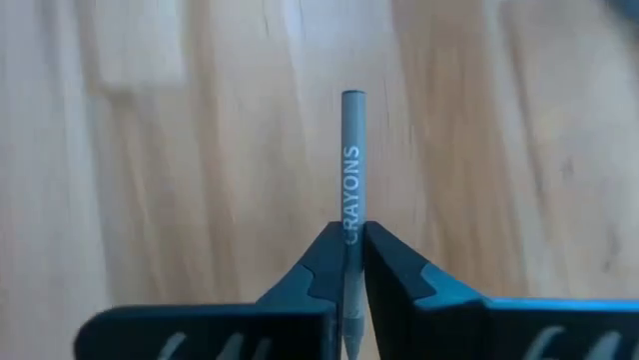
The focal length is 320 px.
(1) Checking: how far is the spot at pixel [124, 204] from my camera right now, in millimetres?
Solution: It's roughly 126 millimeters from the lens.
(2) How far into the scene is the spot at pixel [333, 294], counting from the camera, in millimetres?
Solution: 61 millimeters or so.
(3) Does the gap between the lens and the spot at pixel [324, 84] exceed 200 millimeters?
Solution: no
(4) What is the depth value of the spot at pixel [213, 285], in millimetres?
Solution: I'd say 125 millimeters.
